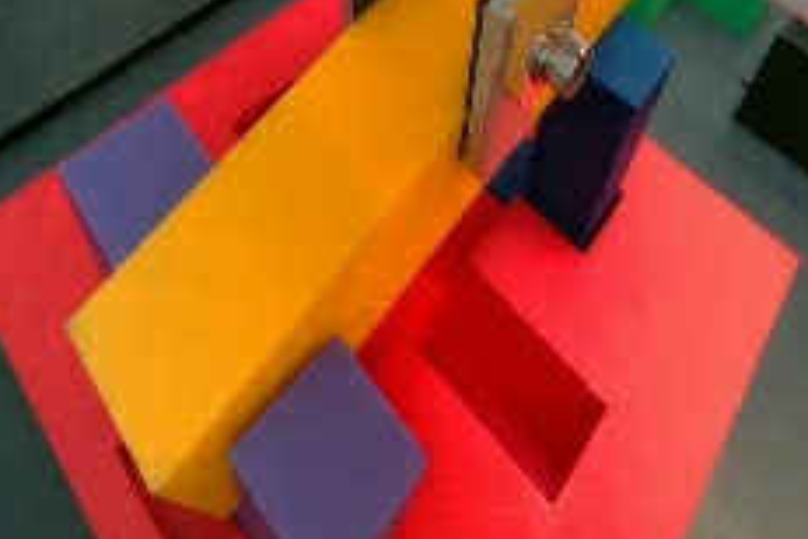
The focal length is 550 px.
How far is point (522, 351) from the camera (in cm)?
20.3
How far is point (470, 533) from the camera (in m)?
0.160
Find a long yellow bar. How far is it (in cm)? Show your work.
Location: (337, 201)
Endpoints: (277, 109), (429, 254)
Apparent size = √((429 − 277)² + (254 − 109)²) = 210 px
Actual size ≈ 5.1 cm
Depth = focal length × actual size / apparent size = 550 × 5.1 / 210 = 13.4 cm
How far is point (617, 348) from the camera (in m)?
0.192
